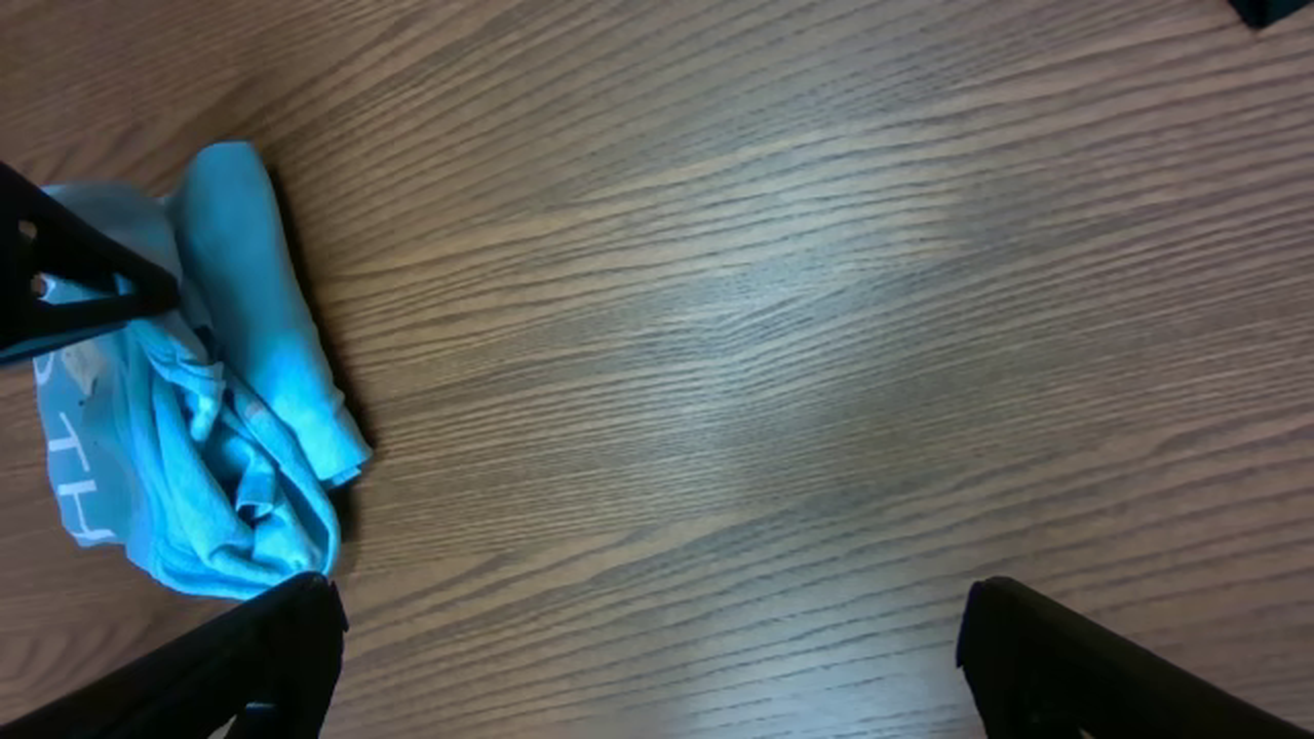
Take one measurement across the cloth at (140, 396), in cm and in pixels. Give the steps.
Physical size ≈ 14.3 cm
Opposite edges: (43, 424), (320, 345)
Size in the image = √((320 − 43)² + (424 − 345)²) = 288 px
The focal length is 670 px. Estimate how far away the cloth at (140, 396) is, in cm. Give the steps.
Distance = focal length × physical size / size in the image = 670 × 14.3 / 288 = 33.3 cm
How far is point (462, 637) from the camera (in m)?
0.346
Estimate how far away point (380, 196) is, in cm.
35.0
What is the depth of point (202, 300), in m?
0.324
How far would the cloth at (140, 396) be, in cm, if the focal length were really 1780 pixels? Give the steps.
Distance = focal length × physical size / size in the image = 1780 × 14.3 / 288 = 88.4 cm
